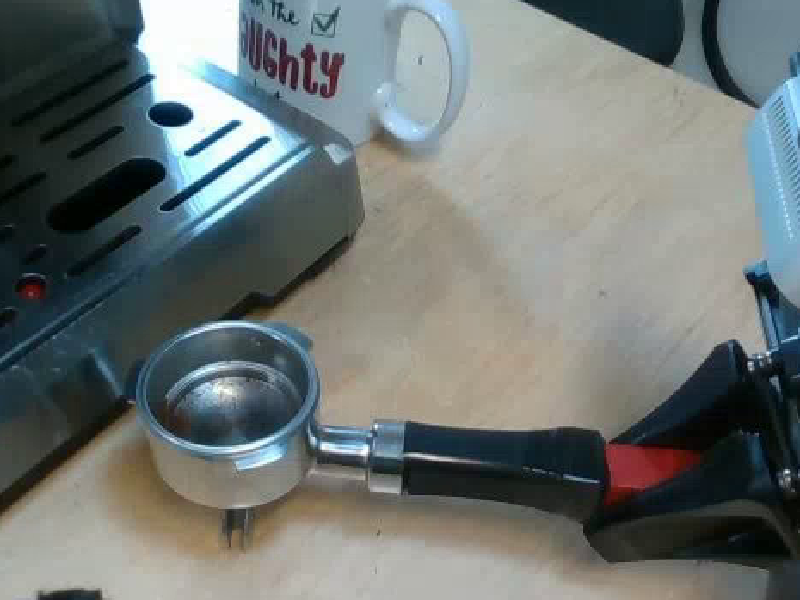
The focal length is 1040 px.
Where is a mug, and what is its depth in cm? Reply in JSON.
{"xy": [319, 42], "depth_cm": 49.1}
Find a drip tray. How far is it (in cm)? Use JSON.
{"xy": [119, 205], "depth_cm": 42.2}
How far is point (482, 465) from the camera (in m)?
0.36
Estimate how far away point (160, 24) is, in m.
0.59
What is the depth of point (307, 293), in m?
0.47
